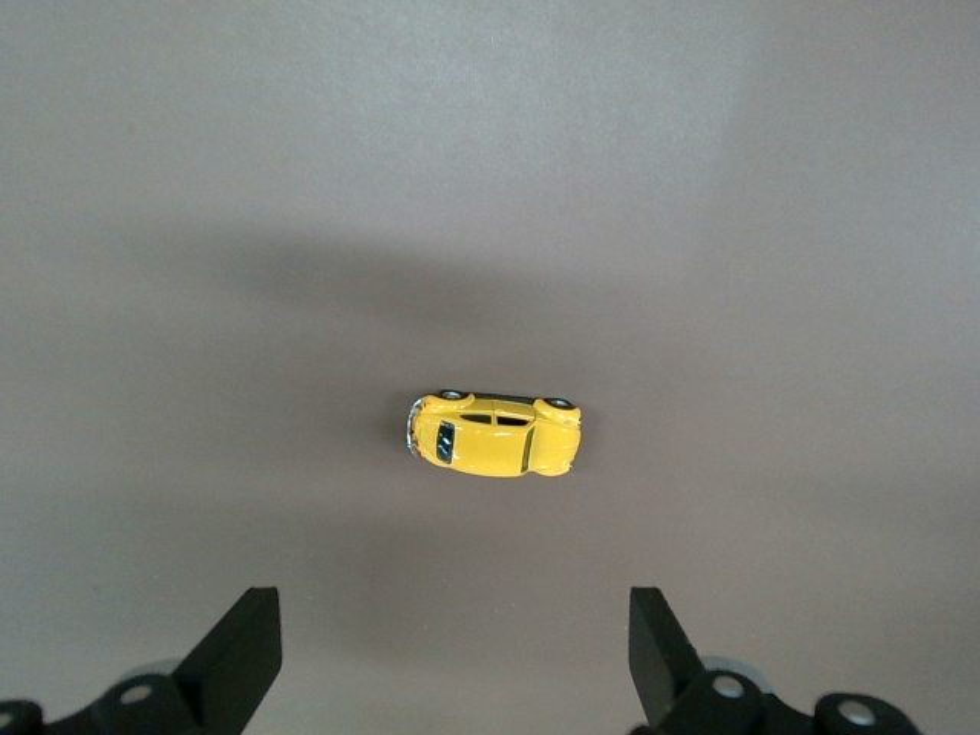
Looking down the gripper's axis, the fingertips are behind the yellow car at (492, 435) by 0.190 m.
